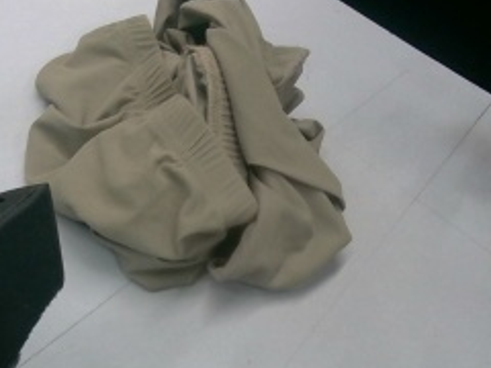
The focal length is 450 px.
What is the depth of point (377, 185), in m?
0.352
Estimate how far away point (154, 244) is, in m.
0.226
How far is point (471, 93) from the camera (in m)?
0.498
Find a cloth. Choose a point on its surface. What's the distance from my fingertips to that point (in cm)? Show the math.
Where the fingertips would meet: pixel (273, 220), depth ≈ 10.8 cm
Cloth: pixel (172, 156), depth ≈ 23.5 cm
Forward = object depth - fingertip depth = 23.5 - 10.8 = 12.7 cm
Right of the fingertips ≈ -4.7 cm
Down from the fingertips ≈ -3.9 cm
Straight-line distance = √(forward² + right² + down²) = √(12.7² + (-4.7)² + (-3.9)²) = 14.1 cm
